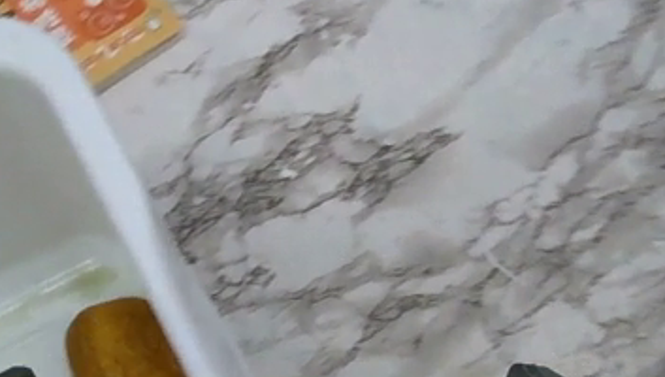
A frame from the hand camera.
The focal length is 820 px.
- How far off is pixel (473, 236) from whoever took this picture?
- 0.413 m or so.
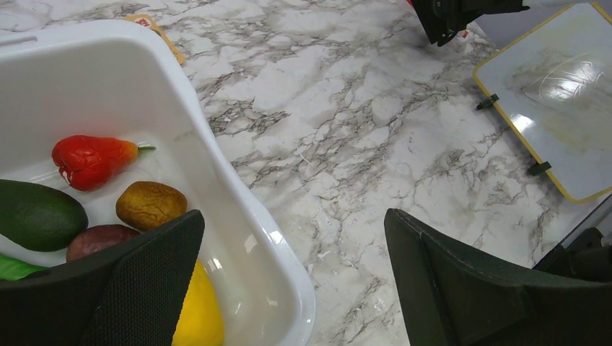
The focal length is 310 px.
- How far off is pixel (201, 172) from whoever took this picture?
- 0.309 m or so.
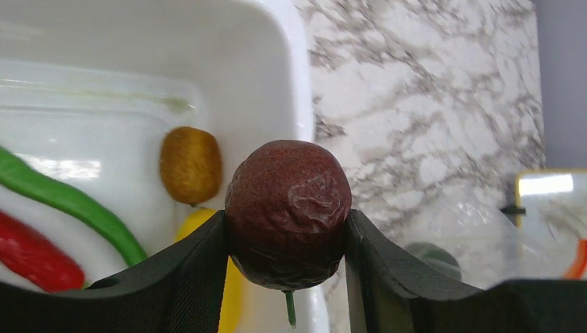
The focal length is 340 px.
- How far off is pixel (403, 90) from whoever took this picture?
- 0.493 m or so.
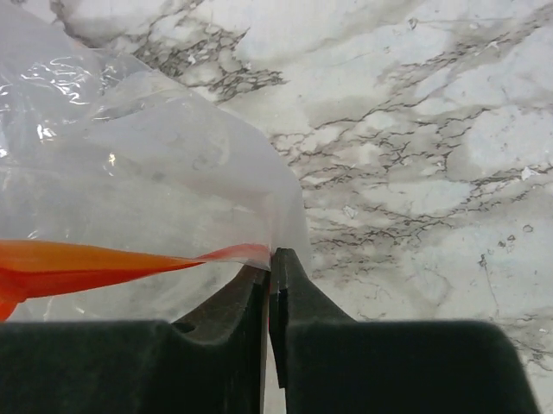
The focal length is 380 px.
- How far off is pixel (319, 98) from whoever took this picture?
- 0.293 m or so.
